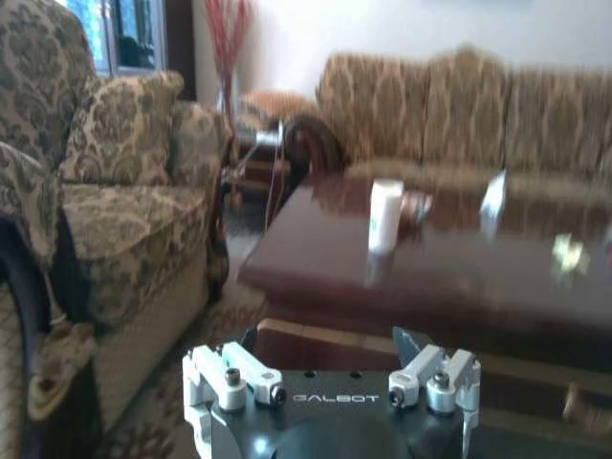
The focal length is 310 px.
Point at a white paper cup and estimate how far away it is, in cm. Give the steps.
Pixel: (385, 206)
Edges: (370, 215), (399, 217)
Size in the image = sqrt((399 - 370)**2 + (217 - 215)**2) = 29 px
Physical size ~ 6.0 cm
Distance from the camera = focal length * physical size / size in the image = 310 * 6.0 / 29 = 64.1 cm
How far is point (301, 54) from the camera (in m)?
2.47
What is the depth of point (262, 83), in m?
2.57
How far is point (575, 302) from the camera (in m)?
0.53
